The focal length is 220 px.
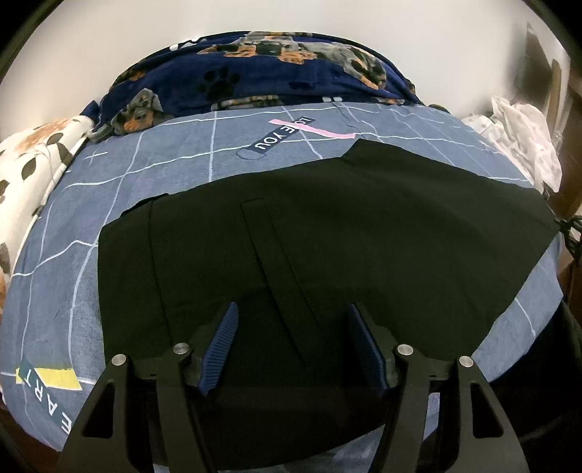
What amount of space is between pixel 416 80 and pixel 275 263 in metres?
0.90

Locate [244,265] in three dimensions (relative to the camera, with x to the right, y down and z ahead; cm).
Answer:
(-2.5, 1.0, 12.1)

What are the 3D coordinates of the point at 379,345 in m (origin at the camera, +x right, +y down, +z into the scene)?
(0.035, 0.039, 0.077)

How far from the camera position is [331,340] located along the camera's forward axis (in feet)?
0.35

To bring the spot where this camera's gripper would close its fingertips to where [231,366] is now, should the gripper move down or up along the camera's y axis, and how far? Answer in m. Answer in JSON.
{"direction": "down", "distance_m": 0.024}

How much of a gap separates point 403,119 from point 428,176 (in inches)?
11.10

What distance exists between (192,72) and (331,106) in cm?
27.6

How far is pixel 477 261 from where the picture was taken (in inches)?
5.72

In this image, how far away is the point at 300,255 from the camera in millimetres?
128

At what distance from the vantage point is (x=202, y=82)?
29.7cm

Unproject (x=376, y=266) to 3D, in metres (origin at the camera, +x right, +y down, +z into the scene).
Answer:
(0.053, 0.013, 0.132)

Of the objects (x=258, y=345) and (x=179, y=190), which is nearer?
(x=258, y=345)

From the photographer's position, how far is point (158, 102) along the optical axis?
0.29 meters

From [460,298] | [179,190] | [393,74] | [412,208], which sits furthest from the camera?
[393,74]

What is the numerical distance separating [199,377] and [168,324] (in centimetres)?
5.0

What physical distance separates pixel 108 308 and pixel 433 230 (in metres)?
0.24

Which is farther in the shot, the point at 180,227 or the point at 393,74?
the point at 393,74

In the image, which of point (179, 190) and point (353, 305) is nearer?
point (353, 305)

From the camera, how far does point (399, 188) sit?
0.18m

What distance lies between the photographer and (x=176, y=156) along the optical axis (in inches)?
9.55

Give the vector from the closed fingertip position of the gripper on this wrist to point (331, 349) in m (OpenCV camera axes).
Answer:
(0.021, 0.018, -0.025)

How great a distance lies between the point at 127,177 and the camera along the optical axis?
0.712 ft

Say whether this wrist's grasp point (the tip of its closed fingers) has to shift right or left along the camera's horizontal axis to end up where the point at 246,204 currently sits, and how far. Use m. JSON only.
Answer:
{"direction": "left", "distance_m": 0.029}

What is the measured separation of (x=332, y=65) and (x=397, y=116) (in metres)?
0.18

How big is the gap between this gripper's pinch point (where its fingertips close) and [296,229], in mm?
46

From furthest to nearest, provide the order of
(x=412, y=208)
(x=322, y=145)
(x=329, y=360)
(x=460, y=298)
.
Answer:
(x=322, y=145)
(x=412, y=208)
(x=460, y=298)
(x=329, y=360)

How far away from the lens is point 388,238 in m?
0.15
